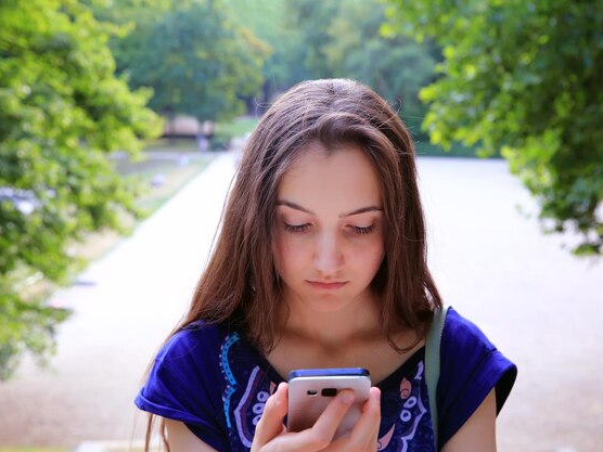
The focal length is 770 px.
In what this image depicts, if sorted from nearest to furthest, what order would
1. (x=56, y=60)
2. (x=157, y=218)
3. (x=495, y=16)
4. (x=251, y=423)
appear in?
(x=251, y=423), (x=495, y=16), (x=56, y=60), (x=157, y=218)

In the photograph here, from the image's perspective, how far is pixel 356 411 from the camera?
860mm

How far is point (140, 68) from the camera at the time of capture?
22.1ft

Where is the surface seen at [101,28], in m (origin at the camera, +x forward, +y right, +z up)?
(4.92, -1.28, 1.26)

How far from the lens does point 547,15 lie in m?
3.13

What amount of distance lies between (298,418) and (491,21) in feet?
9.07

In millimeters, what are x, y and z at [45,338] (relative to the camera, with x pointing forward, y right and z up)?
(4857, -1619, -712)

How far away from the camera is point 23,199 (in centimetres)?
466

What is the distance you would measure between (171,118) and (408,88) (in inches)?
87.0

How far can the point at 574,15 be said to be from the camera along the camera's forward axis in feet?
9.93

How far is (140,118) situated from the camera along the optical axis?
5.03 metres

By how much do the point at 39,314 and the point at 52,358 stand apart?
2.87 metres

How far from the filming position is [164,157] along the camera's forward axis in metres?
7.35

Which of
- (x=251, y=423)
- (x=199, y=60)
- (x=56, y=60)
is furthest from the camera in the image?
(x=199, y=60)

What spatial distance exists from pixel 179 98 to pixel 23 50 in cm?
214

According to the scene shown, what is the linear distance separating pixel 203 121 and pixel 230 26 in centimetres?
86

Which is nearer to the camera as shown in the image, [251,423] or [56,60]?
[251,423]

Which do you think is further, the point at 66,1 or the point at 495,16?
the point at 66,1

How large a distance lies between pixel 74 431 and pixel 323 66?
379cm

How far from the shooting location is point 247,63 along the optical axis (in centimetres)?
662

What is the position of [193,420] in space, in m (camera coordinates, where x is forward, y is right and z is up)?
(0.94, -0.13, -0.24)

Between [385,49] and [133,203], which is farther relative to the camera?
[385,49]

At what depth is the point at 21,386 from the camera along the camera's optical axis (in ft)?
24.3
